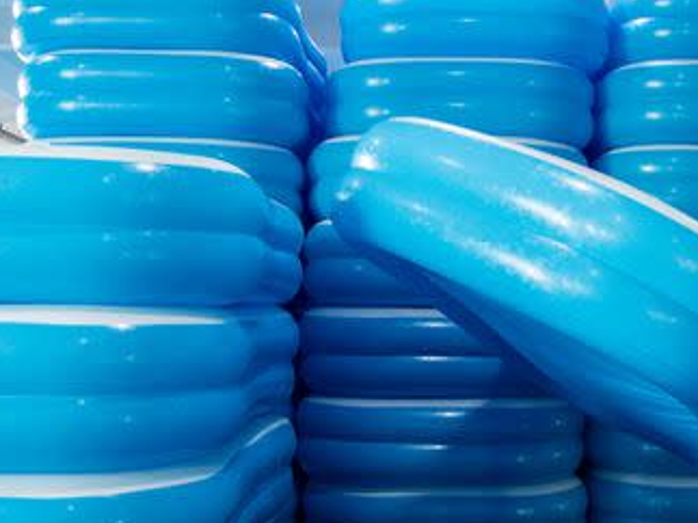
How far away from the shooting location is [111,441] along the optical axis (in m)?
1.88

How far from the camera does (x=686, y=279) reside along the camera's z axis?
1.57m

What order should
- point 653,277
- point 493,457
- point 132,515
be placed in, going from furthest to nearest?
point 493,457, point 132,515, point 653,277

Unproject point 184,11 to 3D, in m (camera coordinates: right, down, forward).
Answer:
(-0.53, -0.81, 3.38)

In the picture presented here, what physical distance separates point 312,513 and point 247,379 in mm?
1312

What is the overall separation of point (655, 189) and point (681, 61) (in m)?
0.48

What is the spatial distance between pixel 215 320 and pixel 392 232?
17.5 inches

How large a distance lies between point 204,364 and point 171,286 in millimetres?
164

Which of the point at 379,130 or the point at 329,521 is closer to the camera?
the point at 379,130

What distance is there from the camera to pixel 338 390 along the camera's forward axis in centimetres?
347

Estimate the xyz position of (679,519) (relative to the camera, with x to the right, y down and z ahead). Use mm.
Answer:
(1175, 919, 3372)

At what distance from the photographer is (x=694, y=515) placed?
336cm

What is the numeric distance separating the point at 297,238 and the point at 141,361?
0.96m

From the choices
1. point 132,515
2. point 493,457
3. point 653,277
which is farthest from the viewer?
point 493,457

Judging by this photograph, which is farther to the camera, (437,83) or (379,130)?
(437,83)

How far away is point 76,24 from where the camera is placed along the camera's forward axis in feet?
11.3

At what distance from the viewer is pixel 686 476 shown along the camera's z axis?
11.2 ft

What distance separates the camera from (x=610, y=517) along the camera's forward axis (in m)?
3.52

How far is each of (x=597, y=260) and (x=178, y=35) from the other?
7.09 ft

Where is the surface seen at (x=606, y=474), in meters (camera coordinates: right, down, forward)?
(0.96, 0.79, 3.57)

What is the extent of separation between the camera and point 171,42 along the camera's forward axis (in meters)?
3.40

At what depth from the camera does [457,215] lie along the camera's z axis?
5.66 ft

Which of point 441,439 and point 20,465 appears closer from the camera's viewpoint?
point 20,465
